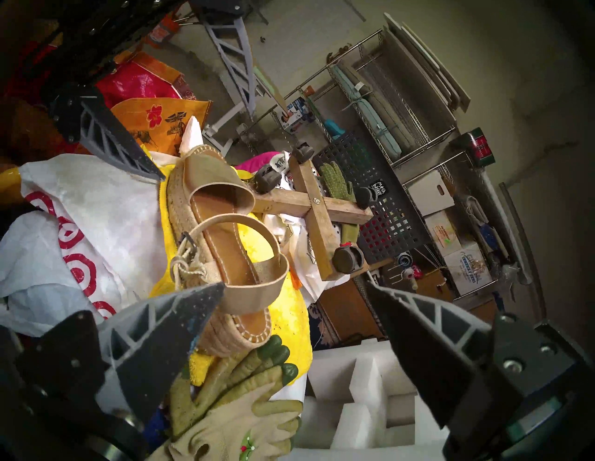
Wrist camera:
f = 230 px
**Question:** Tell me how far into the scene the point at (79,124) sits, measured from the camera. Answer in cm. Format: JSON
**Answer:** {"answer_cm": 12}

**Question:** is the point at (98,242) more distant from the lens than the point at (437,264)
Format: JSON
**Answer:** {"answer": false}

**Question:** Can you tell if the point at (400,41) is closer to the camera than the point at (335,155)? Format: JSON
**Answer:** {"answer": false}

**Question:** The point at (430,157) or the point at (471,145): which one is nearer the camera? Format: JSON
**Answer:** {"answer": "point at (471,145)"}

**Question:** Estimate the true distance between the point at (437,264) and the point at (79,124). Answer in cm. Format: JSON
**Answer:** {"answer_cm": 248}

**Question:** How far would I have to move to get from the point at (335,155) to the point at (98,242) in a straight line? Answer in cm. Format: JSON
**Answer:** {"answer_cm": 77}

